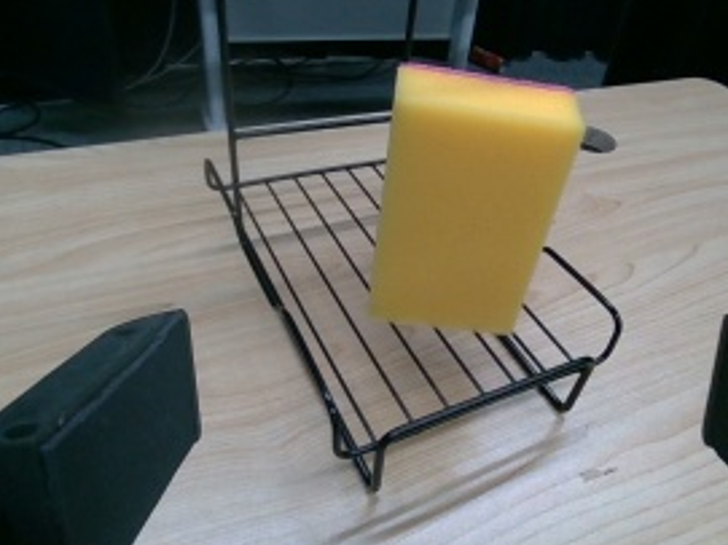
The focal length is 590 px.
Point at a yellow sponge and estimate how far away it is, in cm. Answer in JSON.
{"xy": [487, 132], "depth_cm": 20.9}
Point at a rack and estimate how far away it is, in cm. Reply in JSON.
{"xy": [404, 377], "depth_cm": 29.9}
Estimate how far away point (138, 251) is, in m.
0.34
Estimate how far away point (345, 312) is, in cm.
32.3
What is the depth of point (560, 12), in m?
2.03
